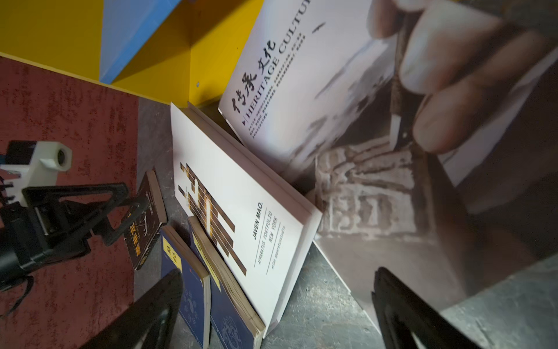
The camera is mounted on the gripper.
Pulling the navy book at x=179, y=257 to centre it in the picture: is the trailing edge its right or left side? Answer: left
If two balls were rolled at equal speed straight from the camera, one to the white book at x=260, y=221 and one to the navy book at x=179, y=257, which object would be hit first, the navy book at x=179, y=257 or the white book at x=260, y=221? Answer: the white book
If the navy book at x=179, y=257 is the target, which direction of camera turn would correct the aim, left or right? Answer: left
